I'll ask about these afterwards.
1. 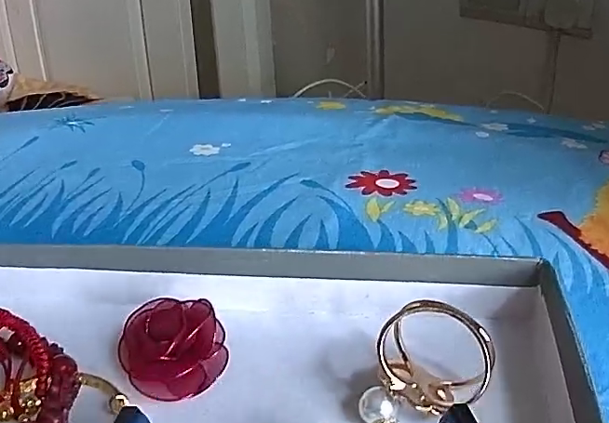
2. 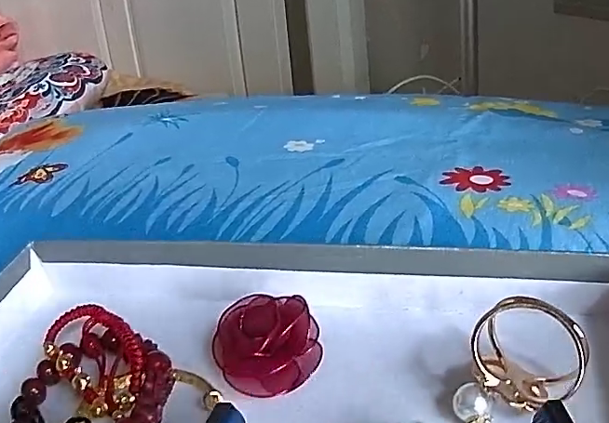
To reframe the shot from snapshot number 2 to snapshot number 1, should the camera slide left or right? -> right
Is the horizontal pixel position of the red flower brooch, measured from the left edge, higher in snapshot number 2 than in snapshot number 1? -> yes
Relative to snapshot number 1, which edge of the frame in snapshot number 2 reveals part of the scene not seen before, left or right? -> left
